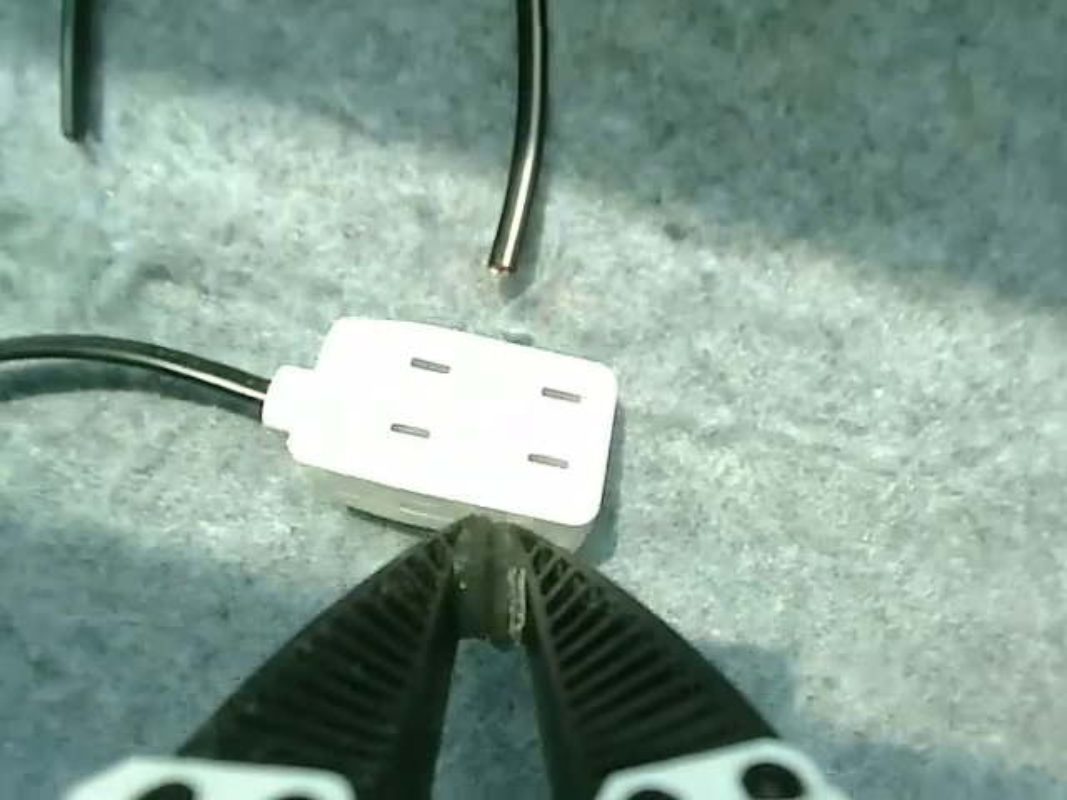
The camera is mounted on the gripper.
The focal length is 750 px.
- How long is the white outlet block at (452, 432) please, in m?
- About 0.06 meters.
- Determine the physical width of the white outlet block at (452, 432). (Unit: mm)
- About 37 millimeters.
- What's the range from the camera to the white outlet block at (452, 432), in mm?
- About 126 millimeters.
